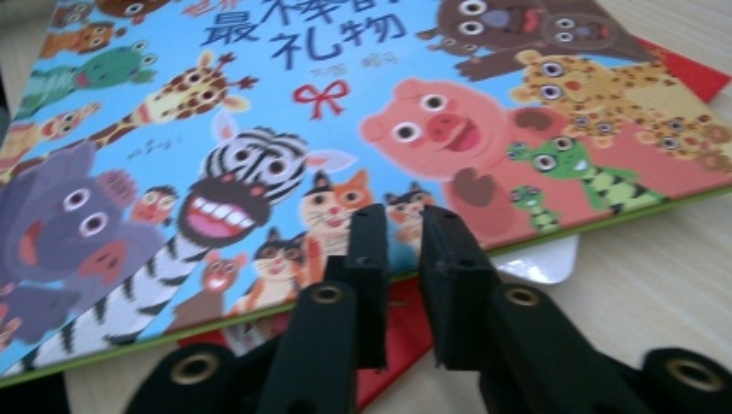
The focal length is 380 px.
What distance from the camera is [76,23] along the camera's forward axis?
213mm

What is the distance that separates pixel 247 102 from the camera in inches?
6.41

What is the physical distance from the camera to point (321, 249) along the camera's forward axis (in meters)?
0.108

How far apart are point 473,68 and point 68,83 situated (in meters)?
0.196

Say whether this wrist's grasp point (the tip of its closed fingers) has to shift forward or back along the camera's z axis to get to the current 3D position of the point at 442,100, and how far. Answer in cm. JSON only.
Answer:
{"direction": "forward", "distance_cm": 3.9}

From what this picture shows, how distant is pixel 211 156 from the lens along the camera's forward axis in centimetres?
14.4

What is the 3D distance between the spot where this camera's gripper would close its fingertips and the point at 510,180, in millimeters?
41

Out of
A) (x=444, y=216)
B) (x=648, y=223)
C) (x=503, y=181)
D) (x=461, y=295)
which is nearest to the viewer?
(x=461, y=295)

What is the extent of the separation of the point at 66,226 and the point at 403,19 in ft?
0.544

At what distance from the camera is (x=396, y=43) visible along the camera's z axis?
17.4 cm

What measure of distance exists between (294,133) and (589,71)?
124mm

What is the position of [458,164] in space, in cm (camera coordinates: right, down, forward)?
(3.1, -1.4, 12.7)

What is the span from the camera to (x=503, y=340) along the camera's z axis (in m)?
0.060

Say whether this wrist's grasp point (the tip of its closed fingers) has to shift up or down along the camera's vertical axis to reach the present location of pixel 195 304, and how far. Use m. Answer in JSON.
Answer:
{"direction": "down", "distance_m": 0.020}

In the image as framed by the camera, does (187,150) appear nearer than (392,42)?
Yes

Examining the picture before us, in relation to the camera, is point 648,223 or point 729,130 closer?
point 729,130

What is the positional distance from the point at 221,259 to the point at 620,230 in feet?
0.478

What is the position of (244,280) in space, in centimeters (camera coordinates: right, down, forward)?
(-3.4, 2.0, 10.4)

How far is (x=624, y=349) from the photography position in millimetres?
123

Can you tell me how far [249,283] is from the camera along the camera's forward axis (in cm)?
10.3

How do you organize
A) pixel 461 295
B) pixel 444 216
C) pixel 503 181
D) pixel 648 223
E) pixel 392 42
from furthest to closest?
pixel 392 42
pixel 648 223
pixel 503 181
pixel 444 216
pixel 461 295

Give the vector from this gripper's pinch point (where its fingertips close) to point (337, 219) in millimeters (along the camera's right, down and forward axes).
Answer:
(-17, -2, 3)

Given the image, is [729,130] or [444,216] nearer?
[444,216]

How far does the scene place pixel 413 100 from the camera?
15.3cm

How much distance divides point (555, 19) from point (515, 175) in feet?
0.338

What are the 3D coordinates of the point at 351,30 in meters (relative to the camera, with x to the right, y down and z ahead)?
(-0.007, -0.086, 0.182)

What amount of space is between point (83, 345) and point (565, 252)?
0.136m
